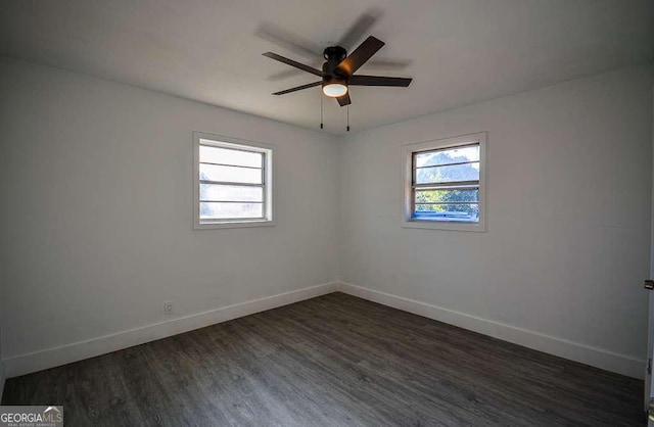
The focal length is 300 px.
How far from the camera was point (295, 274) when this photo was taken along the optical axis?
4.39 metres

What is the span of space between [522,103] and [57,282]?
4689 mm

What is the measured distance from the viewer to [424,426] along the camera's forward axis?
6.19 ft

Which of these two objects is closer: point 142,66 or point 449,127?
point 142,66

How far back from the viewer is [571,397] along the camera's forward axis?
2.19 metres

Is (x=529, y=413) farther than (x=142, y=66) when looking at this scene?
No

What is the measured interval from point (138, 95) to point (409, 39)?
262 cm

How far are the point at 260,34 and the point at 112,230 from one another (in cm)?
226

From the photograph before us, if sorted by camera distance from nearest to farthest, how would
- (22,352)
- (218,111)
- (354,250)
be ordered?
(22,352) < (218,111) < (354,250)

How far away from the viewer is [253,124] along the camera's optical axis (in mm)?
3865

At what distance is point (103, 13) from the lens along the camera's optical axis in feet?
6.07

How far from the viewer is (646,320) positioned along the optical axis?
95.4 inches

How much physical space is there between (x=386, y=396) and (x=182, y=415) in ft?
4.67

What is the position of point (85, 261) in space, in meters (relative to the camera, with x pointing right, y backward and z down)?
(-2.20, -2.70, 0.43)

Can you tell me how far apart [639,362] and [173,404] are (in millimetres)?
3657

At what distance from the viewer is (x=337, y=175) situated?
16.1 ft

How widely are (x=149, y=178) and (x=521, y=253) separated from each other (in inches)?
154

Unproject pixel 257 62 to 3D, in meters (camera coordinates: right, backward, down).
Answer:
(-0.58, -2.44, -1.25)

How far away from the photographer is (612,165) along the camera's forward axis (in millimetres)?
2561

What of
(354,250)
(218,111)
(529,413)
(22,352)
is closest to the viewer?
(529,413)

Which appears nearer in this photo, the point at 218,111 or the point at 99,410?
the point at 99,410

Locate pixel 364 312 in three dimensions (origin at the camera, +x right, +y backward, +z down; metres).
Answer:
(0.50, -3.97, 1.32)

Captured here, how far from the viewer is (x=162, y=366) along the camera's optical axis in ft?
8.45
